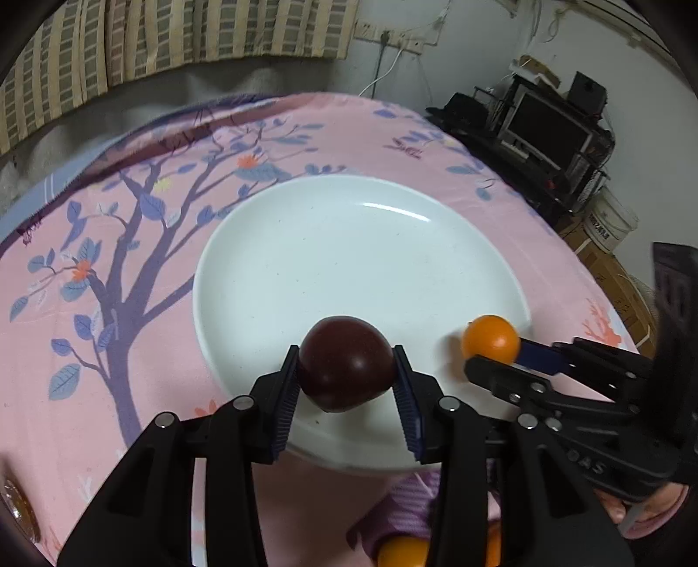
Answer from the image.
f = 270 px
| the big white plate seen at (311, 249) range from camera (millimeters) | 223 |
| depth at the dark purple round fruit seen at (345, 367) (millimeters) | 99 |
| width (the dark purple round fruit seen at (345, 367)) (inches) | 1.6 |
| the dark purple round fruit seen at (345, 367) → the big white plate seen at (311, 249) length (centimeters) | 14.2 |
